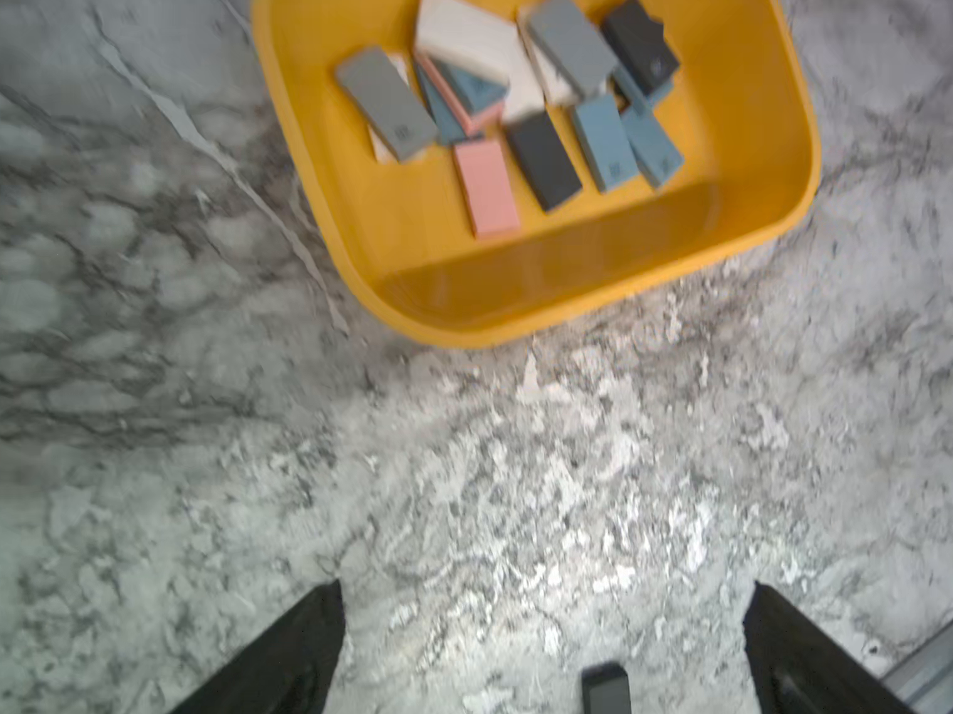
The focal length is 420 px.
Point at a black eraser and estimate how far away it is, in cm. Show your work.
Location: (606, 696)
Edges: (582, 702), (630, 697)
Size in the image = √((630 - 582)² + (702 - 697)²) = 48 px
Physical size ≈ 2.7 cm
Distance from the camera = focal length × physical size / size in the image = 420 × 2.7 / 48 = 23.6 cm
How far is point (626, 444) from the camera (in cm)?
24.3
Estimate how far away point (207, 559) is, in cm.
18.3
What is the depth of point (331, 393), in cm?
20.0
